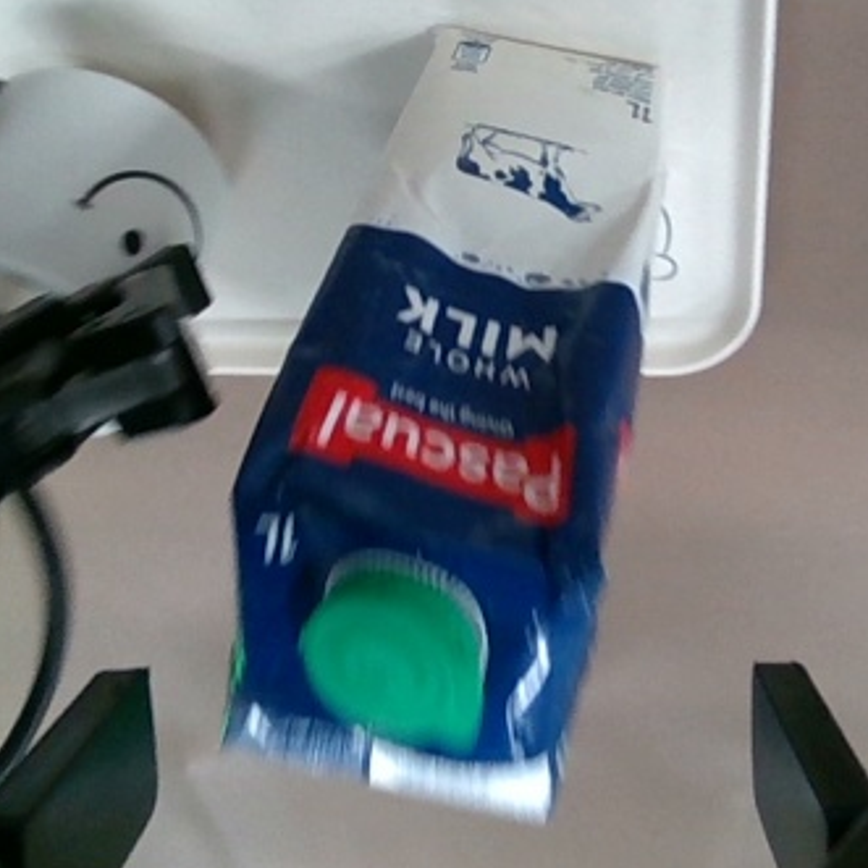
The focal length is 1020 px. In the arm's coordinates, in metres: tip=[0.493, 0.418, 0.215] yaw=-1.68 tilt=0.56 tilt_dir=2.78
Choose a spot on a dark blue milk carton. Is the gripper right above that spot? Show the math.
Dark blue milk carton: pixel (465, 389)
Spot straight below the gripper: (477, 571)
Error right in the image: about -0.010 m
Error up in the image: about 0.006 m
Image right, in the arm's axes = (cos(yaw), sin(yaw)) = (cos(-1.68), sin(-1.68)) = (-0.109, -0.994)
Image up, in the arm's axes = (-sin(yaw), cos(yaw)) = (0.994, -0.109)
Move = error right * image right + error up * image up = -0.010 * (-0.109, -0.994) + 0.006 * (0.994, -0.109) = (0.007, 0.009) m
Goal = tip + move = (0.493, 0.418) + (0.007, 0.009) = (0.500, 0.427) m
Distance to move = sqrt(0.007^2 + 0.009^2) = 0.011 m
Lined up (within 0.02 m)? 0.011 < 0.02, so yes
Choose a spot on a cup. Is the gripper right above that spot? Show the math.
Cup: pixel (45, 190)
Spot straight below the gripper: (477, 571)
Error right in the image: about -0.143 m
Error up in the image: about 0.001 m
Image right, in the arm's axes = (cos(yaw), sin(yaw)) = (cos(-1.68), sin(-1.68)) = (-0.109, -0.994)
Image up, in the arm's axes = (-sin(yaw), cos(yaw)) = (0.994, -0.109)
Move = error right * image right + error up * image up = -0.143 * (-0.109, -0.994) + 0.001 * (0.994, -0.109) = (0.017, 0.142) m
Goal = tip + move = (0.493, 0.418) + (0.017, 0.142) = (0.510, 0.560) m
Distance to move = sqrt(0.017^2 + 0.142^2) = 0.143 m
Lined up (within 0.02 m)? 0.143 >= 0.02, so no
